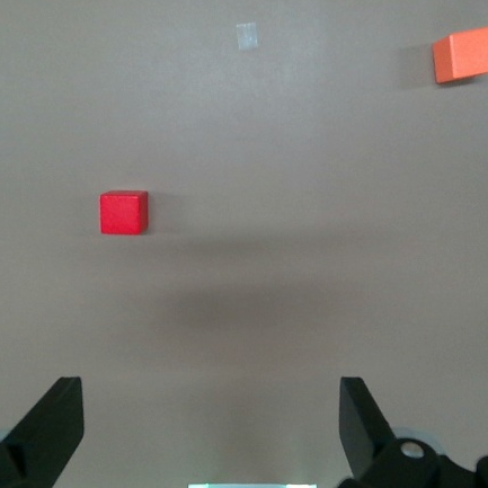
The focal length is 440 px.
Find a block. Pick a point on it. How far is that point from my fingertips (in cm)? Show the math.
Where the fingertips would meet: pixel (212, 387), depth ≈ 16.4 cm
Block: pixel (463, 54), depth ≈ 49.1 cm
Forward = object depth - fingertip depth = 49.1 - 16.4 = 32.7 cm
Right of the fingertips ≈ 26.3 cm
Down from the fingertips ≈ -25.3 cm
Distance = √(forward² + right² + down²) = √(32.7² + 26.3² + (-25.3)²) = 49.0 cm
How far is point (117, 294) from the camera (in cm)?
59.4
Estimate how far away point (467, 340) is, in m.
0.598
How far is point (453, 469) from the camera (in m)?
0.105
